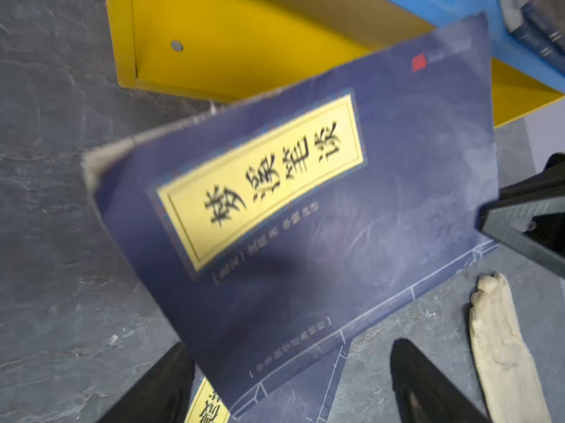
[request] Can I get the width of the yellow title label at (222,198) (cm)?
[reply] The yellow title label at (222,198): about 2.9 cm.
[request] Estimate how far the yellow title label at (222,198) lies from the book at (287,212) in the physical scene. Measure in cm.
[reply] Estimated: 3.2 cm.
